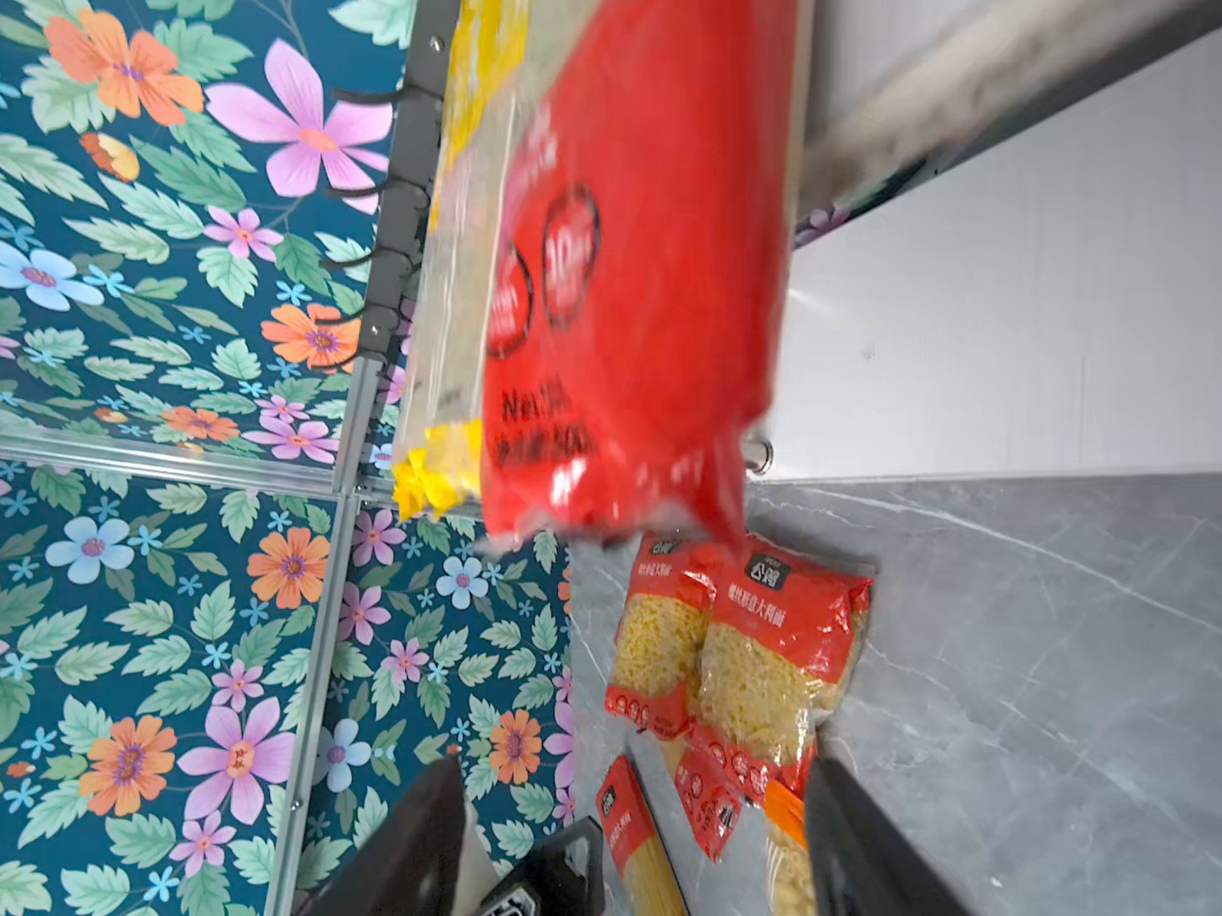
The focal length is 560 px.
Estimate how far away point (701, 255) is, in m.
0.069
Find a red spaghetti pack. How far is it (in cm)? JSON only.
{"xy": [632, 324], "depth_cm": 7.8}
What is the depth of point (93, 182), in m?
0.457
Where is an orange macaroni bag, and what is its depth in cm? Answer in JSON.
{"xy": [788, 619], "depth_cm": 47.0}
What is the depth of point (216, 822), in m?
0.717
